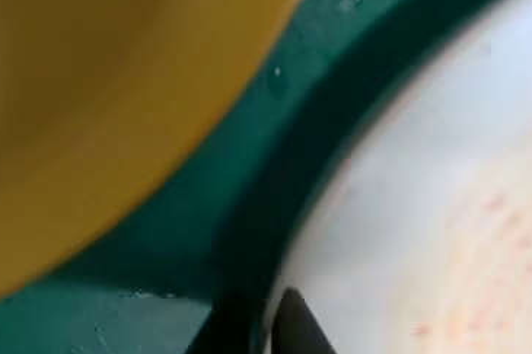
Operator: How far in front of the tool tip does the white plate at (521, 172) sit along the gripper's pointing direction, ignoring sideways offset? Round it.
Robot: ~0.02 meters
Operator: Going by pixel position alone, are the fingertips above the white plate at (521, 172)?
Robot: No
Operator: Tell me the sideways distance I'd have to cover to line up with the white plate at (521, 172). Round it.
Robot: Right 0.06 meters
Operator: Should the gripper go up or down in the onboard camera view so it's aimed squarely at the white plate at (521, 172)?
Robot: Up
